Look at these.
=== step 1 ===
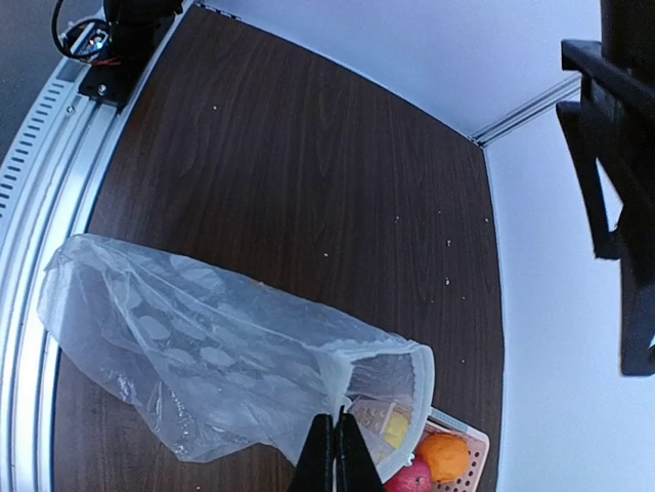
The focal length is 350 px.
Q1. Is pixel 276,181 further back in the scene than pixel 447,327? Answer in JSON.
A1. {"estimate": false}

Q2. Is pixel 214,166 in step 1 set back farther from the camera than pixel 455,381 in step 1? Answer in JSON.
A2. {"estimate": false}

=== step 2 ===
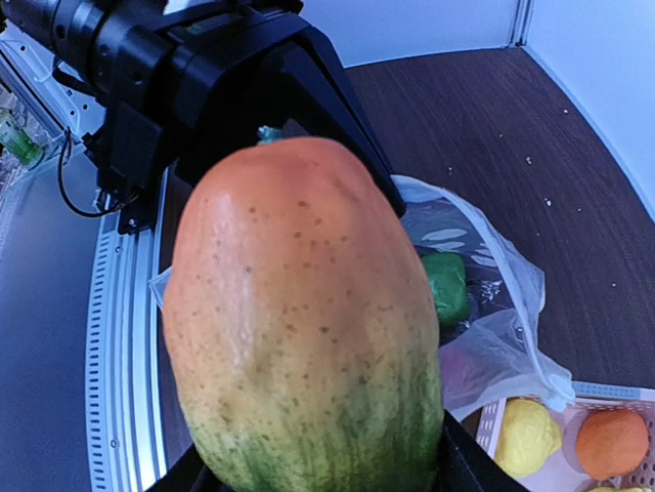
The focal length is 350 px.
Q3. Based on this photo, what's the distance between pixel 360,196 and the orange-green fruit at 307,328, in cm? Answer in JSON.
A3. {"estimate_cm": 2.7}

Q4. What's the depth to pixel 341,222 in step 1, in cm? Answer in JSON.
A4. {"estimate_cm": 48.0}

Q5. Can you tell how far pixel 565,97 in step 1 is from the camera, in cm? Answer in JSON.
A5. {"estimate_cm": 60.9}

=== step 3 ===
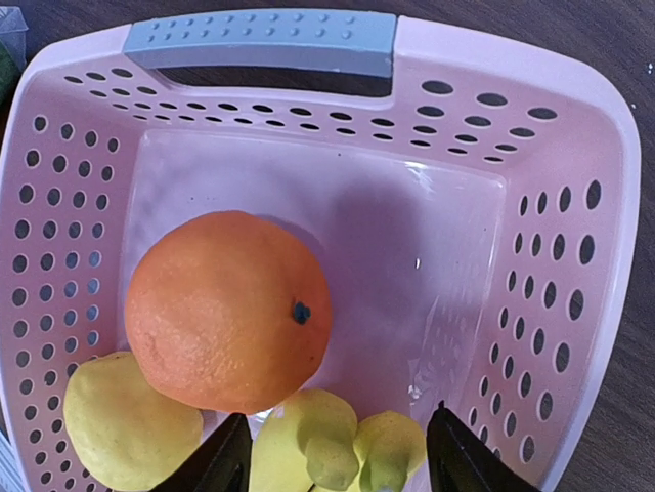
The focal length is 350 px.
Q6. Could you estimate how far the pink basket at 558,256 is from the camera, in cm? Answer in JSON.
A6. {"estimate_cm": 9.0}

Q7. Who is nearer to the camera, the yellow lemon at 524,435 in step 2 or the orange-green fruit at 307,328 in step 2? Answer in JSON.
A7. {"estimate": "orange-green fruit"}

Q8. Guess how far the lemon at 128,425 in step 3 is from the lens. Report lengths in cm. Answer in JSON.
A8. {"estimate_cm": 11.4}

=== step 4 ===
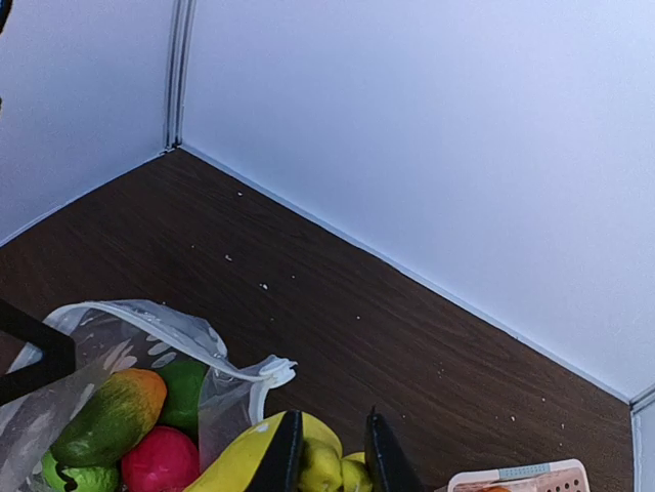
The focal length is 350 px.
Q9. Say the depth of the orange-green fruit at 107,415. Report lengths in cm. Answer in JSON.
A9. {"estimate_cm": 19.4}

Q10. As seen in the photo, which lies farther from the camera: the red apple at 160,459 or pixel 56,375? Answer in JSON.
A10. {"estimate": "red apple at 160,459"}

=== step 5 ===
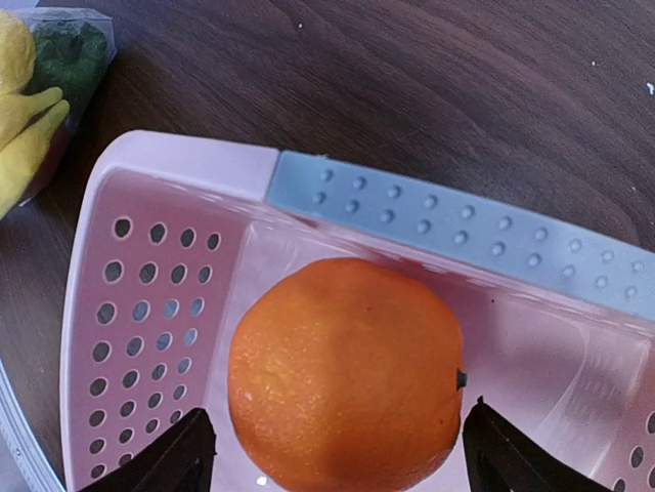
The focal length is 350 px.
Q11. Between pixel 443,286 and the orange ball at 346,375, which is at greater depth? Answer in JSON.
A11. {"estimate": "pixel 443,286"}

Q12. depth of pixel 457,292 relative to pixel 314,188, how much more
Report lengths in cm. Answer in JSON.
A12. {"estimate_cm": 6.6}

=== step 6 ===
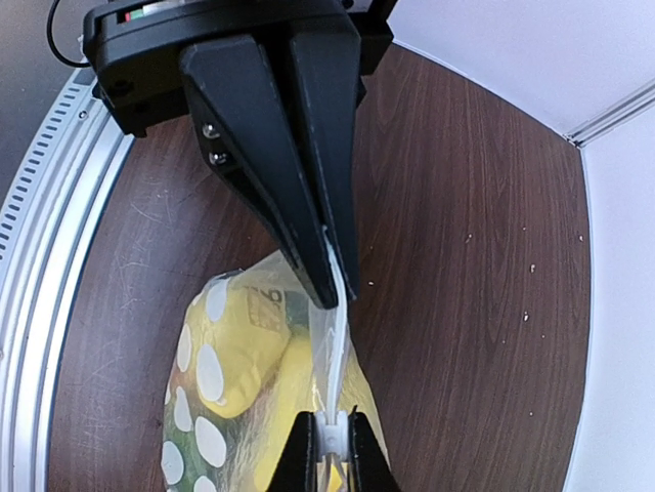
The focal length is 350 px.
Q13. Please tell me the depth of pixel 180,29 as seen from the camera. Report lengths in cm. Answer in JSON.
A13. {"estimate_cm": 7.2}

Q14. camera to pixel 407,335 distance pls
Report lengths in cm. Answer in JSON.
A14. {"estimate_cm": 36.1}

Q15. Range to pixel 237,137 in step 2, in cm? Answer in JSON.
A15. {"estimate_cm": 10.8}

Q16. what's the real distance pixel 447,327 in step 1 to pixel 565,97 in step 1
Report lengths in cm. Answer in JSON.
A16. {"estimate_cm": 57.8}

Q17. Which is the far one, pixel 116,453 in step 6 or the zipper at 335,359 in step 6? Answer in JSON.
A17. {"estimate": "pixel 116,453 in step 6"}

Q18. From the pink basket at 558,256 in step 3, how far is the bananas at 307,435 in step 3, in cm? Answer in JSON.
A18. {"estimate_cm": 9.6}

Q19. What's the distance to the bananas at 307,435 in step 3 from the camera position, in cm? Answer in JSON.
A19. {"estimate_cm": 9.9}

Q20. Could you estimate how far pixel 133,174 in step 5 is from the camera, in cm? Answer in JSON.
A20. {"estimate_cm": 8.4}

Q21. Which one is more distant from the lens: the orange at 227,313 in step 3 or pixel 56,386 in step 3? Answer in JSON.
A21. {"estimate": "pixel 56,386 in step 3"}

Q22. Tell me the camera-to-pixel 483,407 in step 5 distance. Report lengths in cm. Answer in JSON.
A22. {"estimate_cm": 8.5}

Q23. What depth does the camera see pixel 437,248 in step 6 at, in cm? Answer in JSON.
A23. {"estimate_cm": 39.7}

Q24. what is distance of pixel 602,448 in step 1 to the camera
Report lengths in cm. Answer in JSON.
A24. {"estimate_cm": 38.9}

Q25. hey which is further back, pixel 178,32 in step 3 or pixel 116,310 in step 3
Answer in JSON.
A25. {"estimate": "pixel 116,310 in step 3"}

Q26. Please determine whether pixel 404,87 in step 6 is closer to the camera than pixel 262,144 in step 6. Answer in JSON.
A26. {"estimate": false}

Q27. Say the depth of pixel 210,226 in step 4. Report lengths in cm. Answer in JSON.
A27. {"estimate_cm": 53.4}

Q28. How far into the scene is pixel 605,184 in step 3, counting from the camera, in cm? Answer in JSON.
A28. {"estimate_cm": 6.9}

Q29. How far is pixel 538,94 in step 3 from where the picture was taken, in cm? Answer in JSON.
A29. {"estimate_cm": 6.7}

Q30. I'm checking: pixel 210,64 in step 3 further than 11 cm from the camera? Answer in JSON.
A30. {"estimate": false}

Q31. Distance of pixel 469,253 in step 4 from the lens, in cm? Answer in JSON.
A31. {"estimate_cm": 53.7}

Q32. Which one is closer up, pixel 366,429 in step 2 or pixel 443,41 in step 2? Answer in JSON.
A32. {"estimate": "pixel 366,429 in step 2"}

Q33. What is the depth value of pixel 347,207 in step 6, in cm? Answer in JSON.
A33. {"estimate_cm": 9.3}

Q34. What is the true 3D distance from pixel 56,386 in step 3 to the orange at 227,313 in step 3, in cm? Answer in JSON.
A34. {"estimate_cm": 13.0}

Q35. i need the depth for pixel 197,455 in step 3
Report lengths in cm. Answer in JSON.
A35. {"estimate_cm": 6.6}

